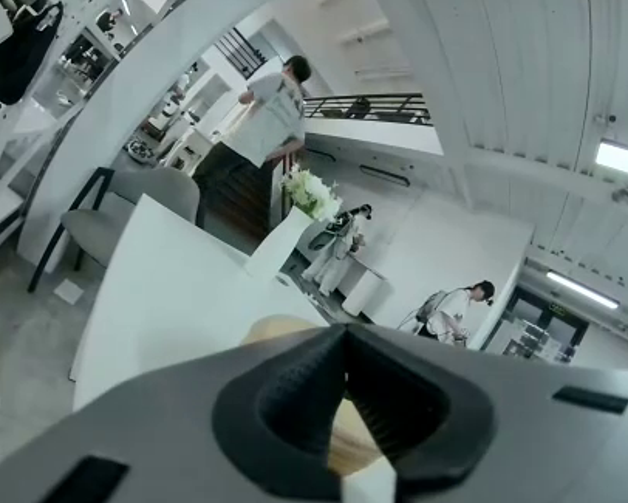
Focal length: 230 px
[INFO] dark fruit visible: NO
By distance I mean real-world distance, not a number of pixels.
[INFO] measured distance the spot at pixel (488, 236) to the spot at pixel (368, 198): 2.1 metres
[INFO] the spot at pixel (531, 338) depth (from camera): 3.3 metres
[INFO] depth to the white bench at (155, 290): 0.3 metres
